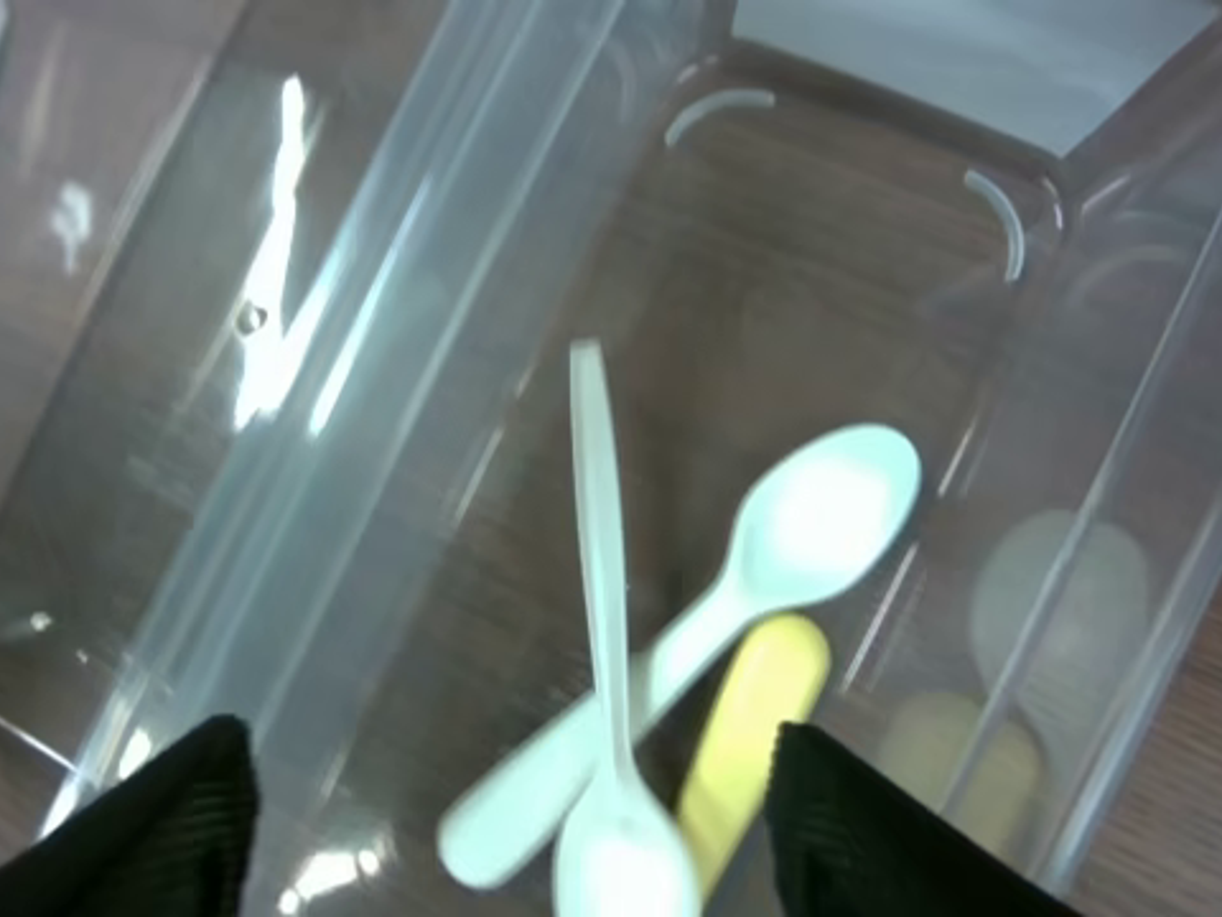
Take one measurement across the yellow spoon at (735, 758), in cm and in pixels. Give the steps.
True span ≈ 6.4 cm
Opposite edges: (690, 848), (804, 621)
Apparent span = √((804 − 690)² + (848 − 621)²) = 254 px
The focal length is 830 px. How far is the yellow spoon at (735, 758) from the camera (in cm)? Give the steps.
Distance = focal length × true span / apparent span = 830 × 6.4 / 254 = 20.9 cm
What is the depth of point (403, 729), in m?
0.233
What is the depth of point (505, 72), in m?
0.244
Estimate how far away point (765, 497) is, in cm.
21.2
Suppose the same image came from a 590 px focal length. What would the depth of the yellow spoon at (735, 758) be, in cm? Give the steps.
Distance = focal length × true span / apparent span = 590 × 6.4 / 254 = 14.9 cm
